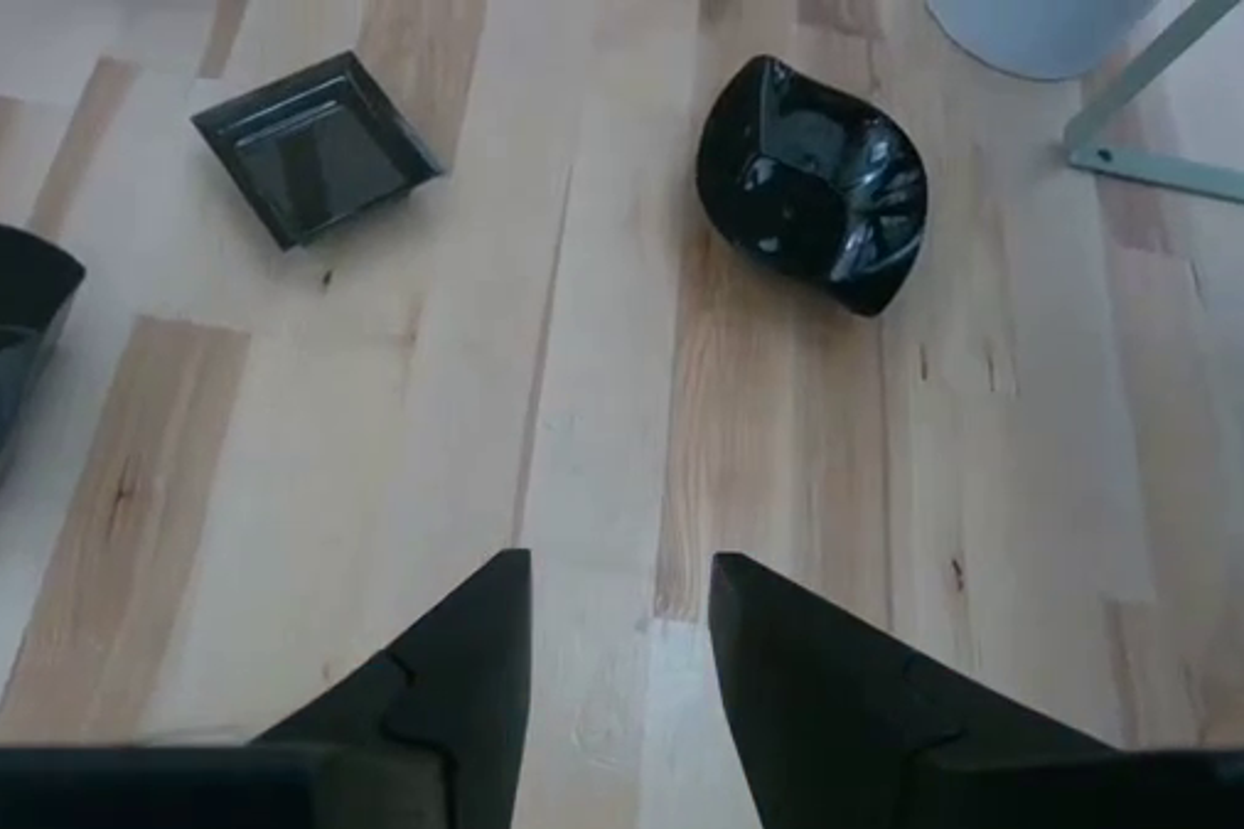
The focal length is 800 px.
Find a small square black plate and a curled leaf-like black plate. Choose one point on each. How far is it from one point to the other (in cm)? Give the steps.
Small square black plate: pixel (318, 148), depth ≈ 27.8 cm
Curled leaf-like black plate: pixel (810, 163), depth ≈ 29.9 cm
Difference in the image plane ≈ 17.9 cm
Depth difference = 29.9 − 27.8 = 2.1 cm
Straight-line distance = √(difference in the image plane² + depth difference²) = √(17.9² + 2.1²) = 18.0 cm
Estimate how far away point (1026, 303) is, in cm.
30.6
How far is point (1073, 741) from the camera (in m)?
0.06
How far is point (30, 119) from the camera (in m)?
0.28
